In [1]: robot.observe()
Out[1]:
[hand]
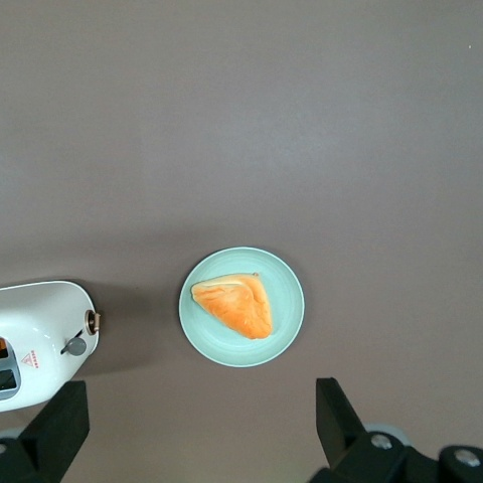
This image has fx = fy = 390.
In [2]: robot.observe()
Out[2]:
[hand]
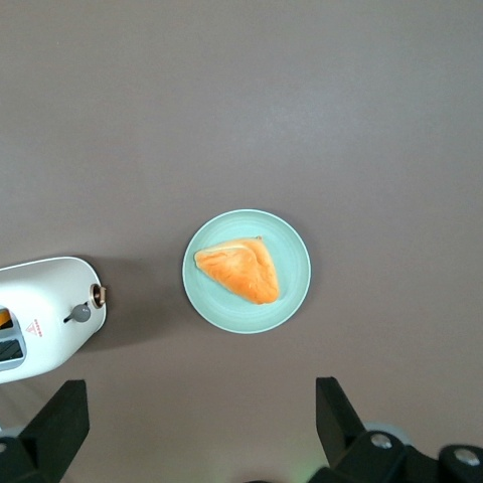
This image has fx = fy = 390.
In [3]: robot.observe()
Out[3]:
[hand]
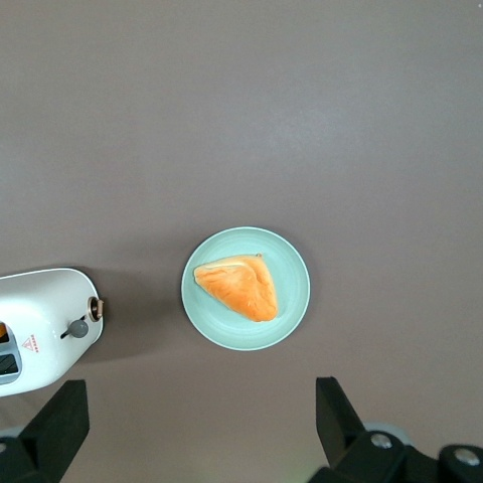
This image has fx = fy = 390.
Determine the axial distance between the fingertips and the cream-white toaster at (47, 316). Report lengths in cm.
31.9 cm
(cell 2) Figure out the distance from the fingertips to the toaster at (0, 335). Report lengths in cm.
44.4 cm
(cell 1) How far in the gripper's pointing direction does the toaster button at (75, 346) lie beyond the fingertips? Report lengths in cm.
33.2 cm
